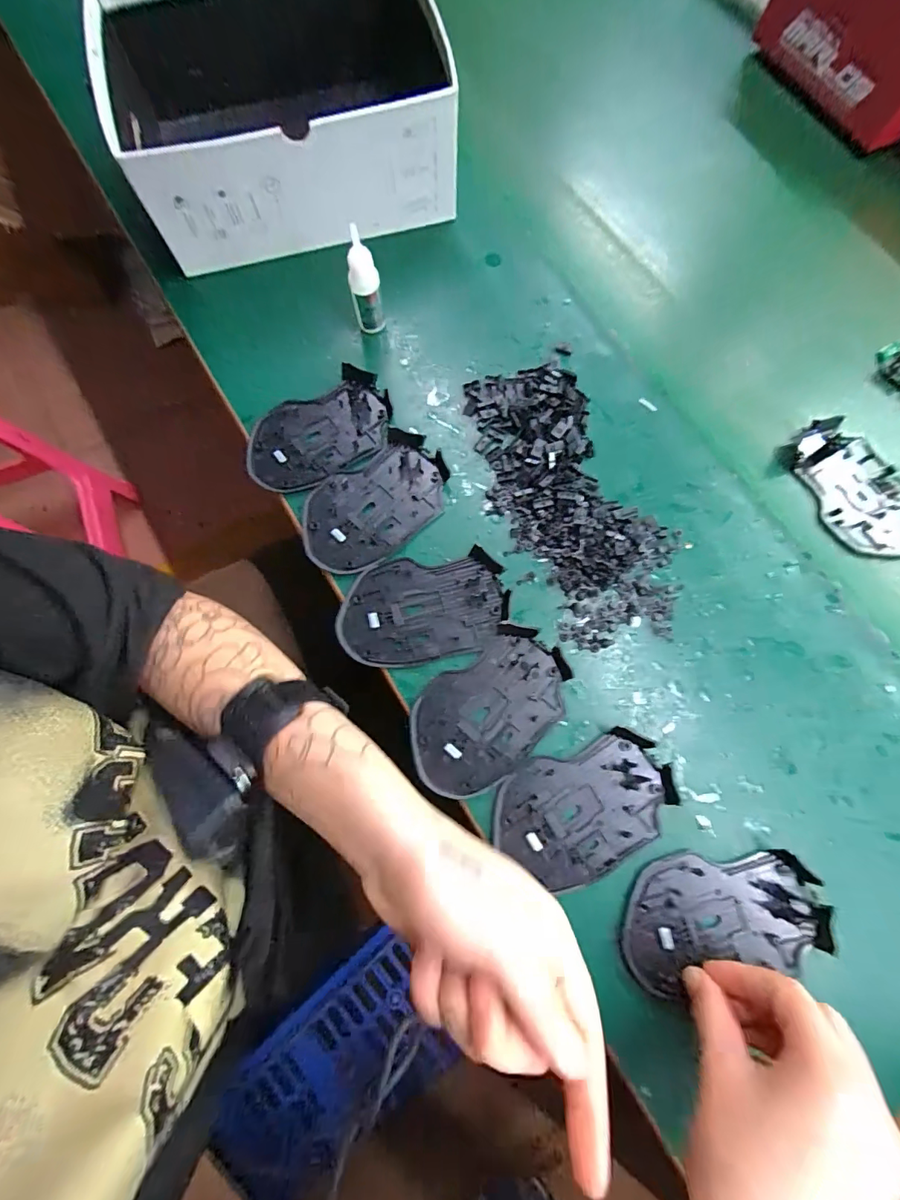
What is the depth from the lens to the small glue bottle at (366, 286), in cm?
34.7
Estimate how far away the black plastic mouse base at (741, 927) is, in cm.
27.0
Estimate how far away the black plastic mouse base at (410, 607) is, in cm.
31.8
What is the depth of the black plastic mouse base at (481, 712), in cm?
29.9
